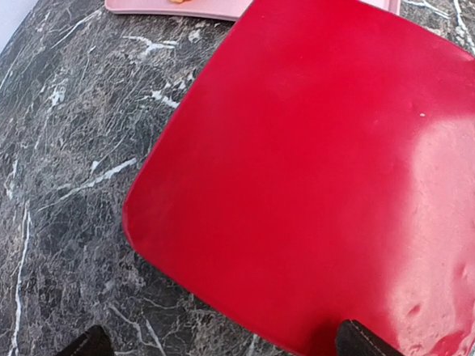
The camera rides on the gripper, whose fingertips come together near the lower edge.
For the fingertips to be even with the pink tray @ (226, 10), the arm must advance 201 mm.
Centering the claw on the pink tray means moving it 4 mm right and 154 mm up.
